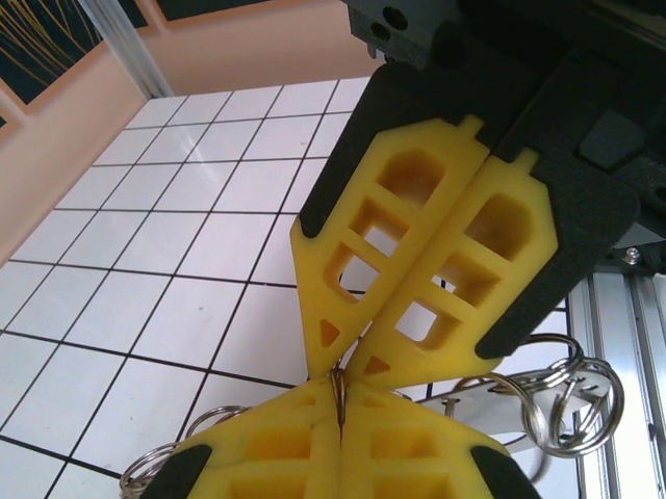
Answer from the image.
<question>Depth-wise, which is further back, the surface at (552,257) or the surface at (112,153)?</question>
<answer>the surface at (112,153)</answer>
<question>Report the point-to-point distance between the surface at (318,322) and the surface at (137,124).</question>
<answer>approx. 78.2 centimeters</answer>
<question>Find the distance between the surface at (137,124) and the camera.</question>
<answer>approx. 74.6 centimeters</answer>
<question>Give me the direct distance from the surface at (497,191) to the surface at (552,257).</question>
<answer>approx. 1.6 centimeters</answer>
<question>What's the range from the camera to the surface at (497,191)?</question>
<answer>approx. 7.7 centimeters</answer>
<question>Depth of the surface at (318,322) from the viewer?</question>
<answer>approx. 9.3 centimeters</answer>
